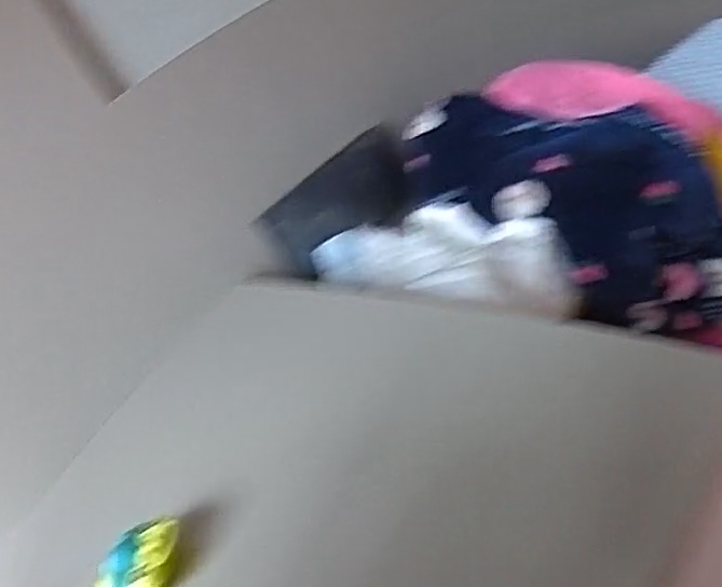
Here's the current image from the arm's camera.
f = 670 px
Which is farther out, the spot at (558, 384) or the spot at (209, 301)?
the spot at (209, 301)
The spot at (286, 578) from the spot at (96, 480), distance?
~26.6 cm
What's the spatial distance between the spot at (558, 384) and the spot at (80, 455)?
~43.4 cm
